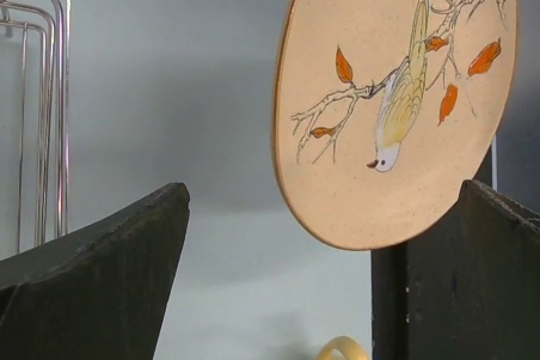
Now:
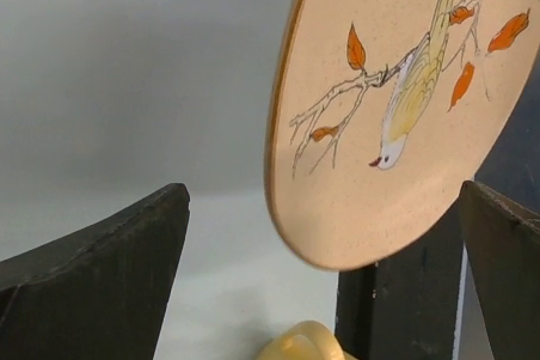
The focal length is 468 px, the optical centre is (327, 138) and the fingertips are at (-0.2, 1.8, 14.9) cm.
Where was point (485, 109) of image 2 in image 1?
[473, 125]
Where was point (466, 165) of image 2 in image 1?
[461, 174]
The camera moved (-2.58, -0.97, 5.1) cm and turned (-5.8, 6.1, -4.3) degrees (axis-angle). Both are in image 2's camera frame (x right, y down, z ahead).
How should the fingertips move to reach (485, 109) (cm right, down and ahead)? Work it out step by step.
In image 1: (473, 125)
Lens distortion: small
With the camera's turn undone = (473, 125) rotated by (5.8, -6.1, 4.3) degrees = (423, 87)
Shift in x = 423 - 485 = -62 px
Pixels from centre = 423 - 327 = 96 px
Depth = (focal length * move right - pixels from centre * move ahead) / shift = (468 * (-2.58) - 96 * 5.1) / (-62) = (-1207.44 - 489.6) / (-62) = -1697.04 / (-62) = 27.4 cm
Right of the camera = (x - centre x) * depth / focal length = (485 - 327) * 27.4 / 468 = 9.3 cm
Down from the camera = (y - centre y) * depth / focal length = (109 - 138) * 27.4 / 468 = -1.7 cm
Offset = (right, down, depth) - fingertips = (9.3, -1.7, 27.4) - (-0.2, 1.8, 14.9) = (9.5, -3.5, 12.5) cm
Would the fingertips close on that exact spot? no
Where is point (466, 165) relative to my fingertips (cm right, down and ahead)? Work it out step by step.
In image 1: (461, 174)
Lens distortion: small
With the camera's turn undone = (461, 174) rotated by (5.8, -6.1, 4.3) degrees = (407, 134)
Shift in x = 407 - 466 = -59 px
Pixels from centre = 407 - 327 = 80 px
Depth = (focal length * move right - pixels from centre * move ahead) / shift = (468 * (-2.58) - 80 * 5.1) / (-59) = (-1207.44 - 408) / (-59) = -1615.44 / (-59) = 27.4 cm
Right of the camera = (x - centre x) * depth / focal length = (466 - 327) * 27.4 / 468 = 8.1 cm
Down from the camera = (y - centre y) * depth / focal length = (165 - 138) * 27.4 / 468 = 1.6 cm
Offset = (right, down, depth) - fingertips = (8.1, 1.6, 27.4) - (-0.2, 1.8, 14.9) = (8.3, -0.2, 12.5) cm
Would the fingertips close on that exact spot? no
